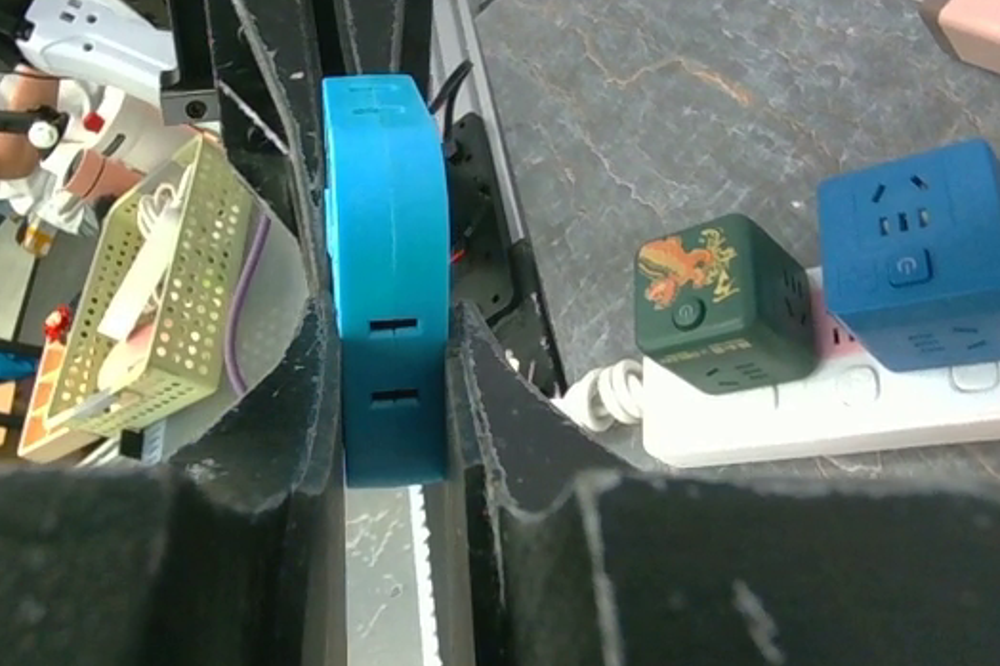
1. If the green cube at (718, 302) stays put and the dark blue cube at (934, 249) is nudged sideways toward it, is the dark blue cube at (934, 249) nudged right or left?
left
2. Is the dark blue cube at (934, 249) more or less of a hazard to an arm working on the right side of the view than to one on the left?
more
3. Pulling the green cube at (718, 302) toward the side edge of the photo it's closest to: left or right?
right
